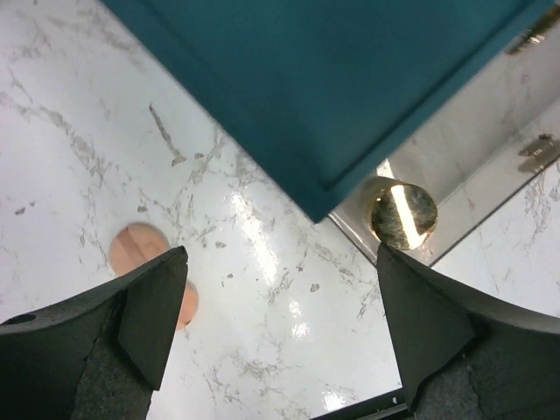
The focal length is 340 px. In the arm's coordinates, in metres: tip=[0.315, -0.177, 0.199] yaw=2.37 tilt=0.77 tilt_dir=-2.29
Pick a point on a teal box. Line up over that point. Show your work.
Teal box: pixel (333, 78)
Going straight down, the gripper lands at: (292, 209)
Error right in the image ≈ 0.024 m
Error up in the image ≈ 0.080 m
Image right, in the arm's axes = (cos(yaw), sin(yaw)) = (cos(2.37), sin(2.37)) = (-0.717, 0.697)
Image up, in the arm's axes = (-sin(yaw), cos(yaw)) = (-0.697, -0.717)
Move = error right · image right + error up · image up = 0.024 · (-0.717, 0.697) + 0.080 · (-0.697, -0.717) = (-0.073, -0.041) m
New position = tip + move = (0.315, -0.177) + (-0.073, -0.041) = (0.242, -0.218) m
Distance to move = √((-0.073)² + (-0.041)²) = 0.084 m
Lined up before the move (within 0.02 m)? 0.084 ≥ 0.02, so no
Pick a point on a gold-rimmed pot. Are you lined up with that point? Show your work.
Gold-rimmed pot: pixel (403, 213)
Going straight down, the gripper lands at: (292, 209)
Error right in the image ≈ 0.092 m
Error up in the image ≈ 0.003 m
Image right, in the arm's axes = (cos(yaw), sin(yaw)) = (cos(2.37), sin(2.37)) = (-0.717, 0.697)
Image up, in the arm's axes = (-sin(yaw), cos(yaw)) = (-0.697, -0.717)
Move = error right · image right + error up · image up = 0.092 · (-0.717, 0.697) + 0.003 · (-0.697, -0.717) = (-0.068, 0.062) m
New position = tip + move = (0.315, -0.177) + (-0.068, 0.062) = (0.247, -0.115) m
Distance to move = √((-0.068)² + 0.062²) = 0.092 m
Lined up (within 0.02 m)? 0.092 ≥ 0.02, so no
